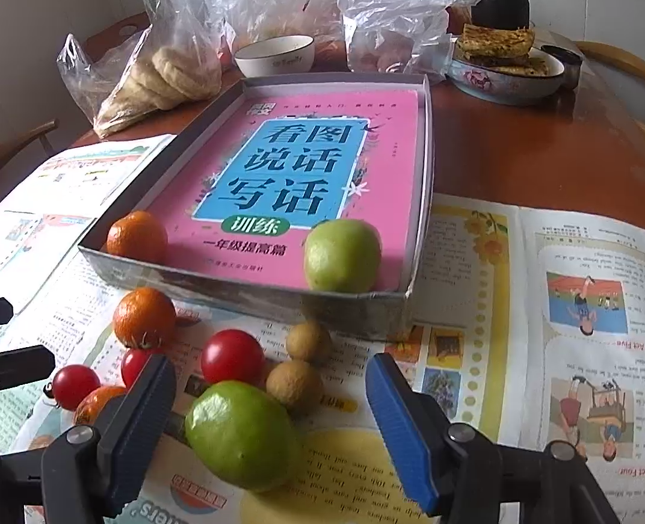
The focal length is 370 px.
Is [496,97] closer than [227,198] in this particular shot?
No

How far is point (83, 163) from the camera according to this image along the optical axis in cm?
41.7

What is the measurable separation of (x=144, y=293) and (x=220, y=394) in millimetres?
87

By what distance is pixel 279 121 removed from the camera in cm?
37.4

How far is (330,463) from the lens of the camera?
5.99 inches

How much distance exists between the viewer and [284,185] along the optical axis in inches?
11.27

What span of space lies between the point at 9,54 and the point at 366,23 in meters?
1.09

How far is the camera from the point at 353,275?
0.573 feet

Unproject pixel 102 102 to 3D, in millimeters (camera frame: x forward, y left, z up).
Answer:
(459, 333, 251)

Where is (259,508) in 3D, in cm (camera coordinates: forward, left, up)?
(13.8, 2.5, -11.1)

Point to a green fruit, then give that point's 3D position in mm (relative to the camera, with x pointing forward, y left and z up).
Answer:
(241, 433), at (131, 30, -67)

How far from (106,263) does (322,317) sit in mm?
149

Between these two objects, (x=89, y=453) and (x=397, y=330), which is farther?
(x=397, y=330)

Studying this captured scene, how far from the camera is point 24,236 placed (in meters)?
0.32

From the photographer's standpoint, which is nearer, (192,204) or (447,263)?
(447,263)

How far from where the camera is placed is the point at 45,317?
22.8 centimetres

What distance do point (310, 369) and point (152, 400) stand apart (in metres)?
0.09

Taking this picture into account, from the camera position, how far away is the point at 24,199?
385 mm

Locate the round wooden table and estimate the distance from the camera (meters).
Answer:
(577,169), 0.288 meters
